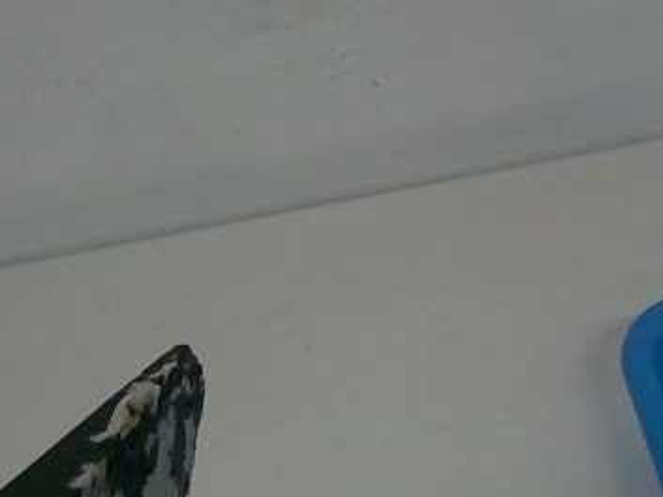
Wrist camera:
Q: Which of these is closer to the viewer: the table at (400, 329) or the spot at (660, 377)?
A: the spot at (660, 377)
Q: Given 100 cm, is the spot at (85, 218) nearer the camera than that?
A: yes
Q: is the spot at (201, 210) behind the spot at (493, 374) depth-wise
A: yes
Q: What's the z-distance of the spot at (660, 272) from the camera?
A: about 38.5 cm
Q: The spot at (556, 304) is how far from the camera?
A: about 39.0 cm
